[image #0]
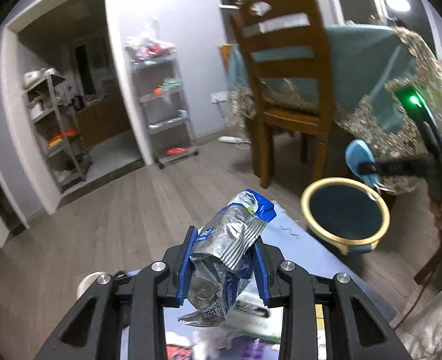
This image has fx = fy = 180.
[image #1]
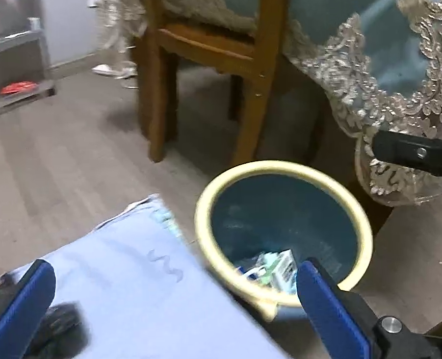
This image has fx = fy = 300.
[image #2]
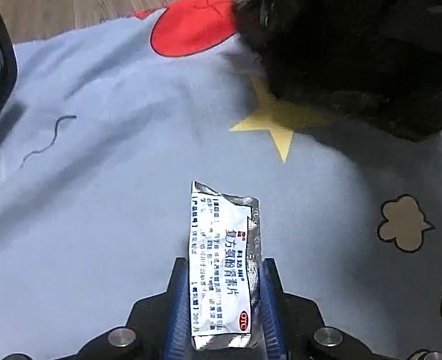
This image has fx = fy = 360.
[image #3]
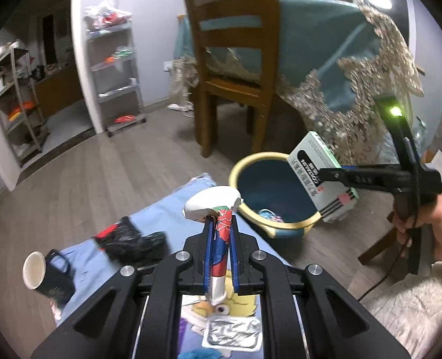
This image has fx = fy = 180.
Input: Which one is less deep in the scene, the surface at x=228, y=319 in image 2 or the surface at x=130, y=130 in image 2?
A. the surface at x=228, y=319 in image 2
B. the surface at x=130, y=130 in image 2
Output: A
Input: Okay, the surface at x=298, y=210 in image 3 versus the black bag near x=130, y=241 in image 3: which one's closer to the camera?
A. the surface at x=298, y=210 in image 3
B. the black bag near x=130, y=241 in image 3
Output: B
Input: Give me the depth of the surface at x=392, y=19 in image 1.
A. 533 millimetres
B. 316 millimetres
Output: B
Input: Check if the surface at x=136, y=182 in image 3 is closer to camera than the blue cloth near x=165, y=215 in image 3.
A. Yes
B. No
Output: B
